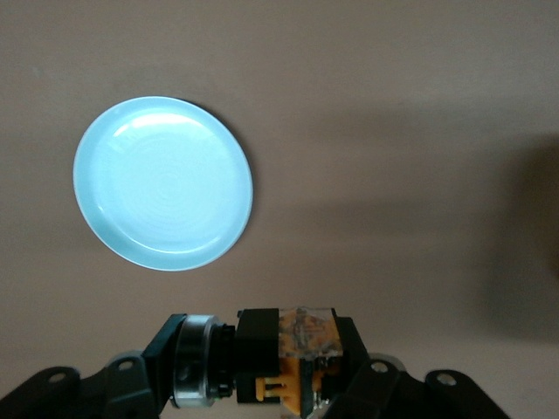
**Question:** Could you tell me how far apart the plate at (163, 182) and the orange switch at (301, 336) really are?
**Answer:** approximately 27.8cm

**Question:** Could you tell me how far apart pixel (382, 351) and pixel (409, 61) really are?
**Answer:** approximately 33.9cm

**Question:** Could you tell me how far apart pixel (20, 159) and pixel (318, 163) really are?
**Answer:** approximately 32.0cm

